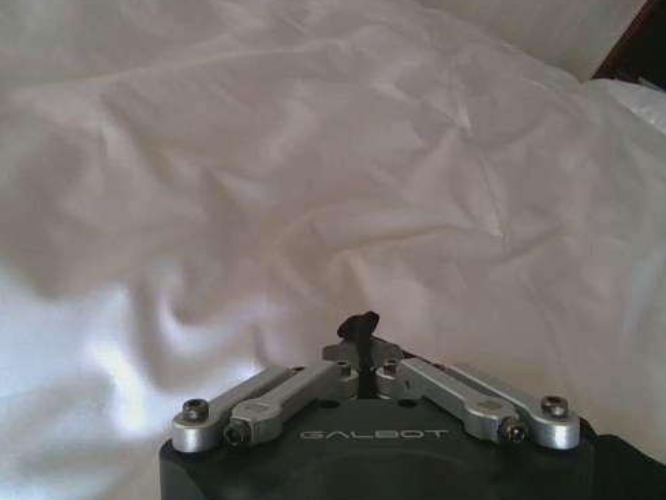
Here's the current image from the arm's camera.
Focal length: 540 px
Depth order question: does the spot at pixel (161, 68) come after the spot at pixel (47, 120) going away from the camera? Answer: Yes
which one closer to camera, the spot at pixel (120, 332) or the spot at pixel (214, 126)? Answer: The spot at pixel (120, 332)
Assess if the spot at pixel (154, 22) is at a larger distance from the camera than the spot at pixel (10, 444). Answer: Yes
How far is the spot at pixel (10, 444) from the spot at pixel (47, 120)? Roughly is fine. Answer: 7 in
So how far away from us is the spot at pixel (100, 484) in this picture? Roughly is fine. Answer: 7 in
